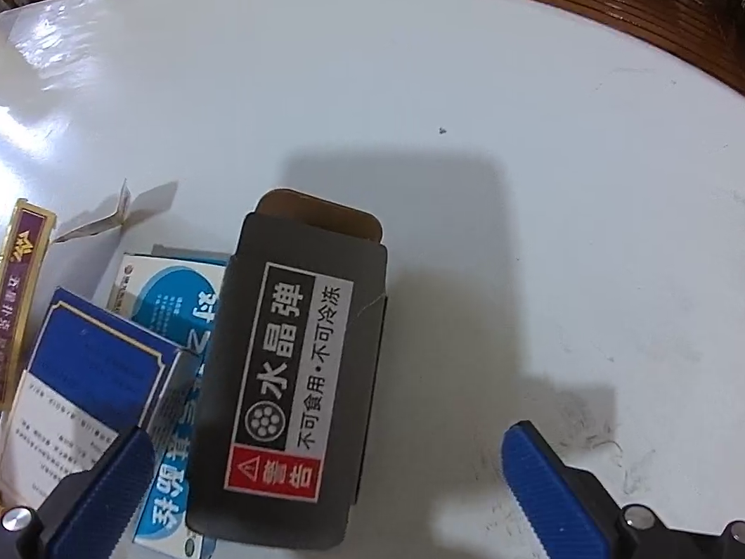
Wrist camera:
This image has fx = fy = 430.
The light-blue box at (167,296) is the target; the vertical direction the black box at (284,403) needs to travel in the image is up.
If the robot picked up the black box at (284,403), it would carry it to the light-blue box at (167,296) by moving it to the left in the frame.
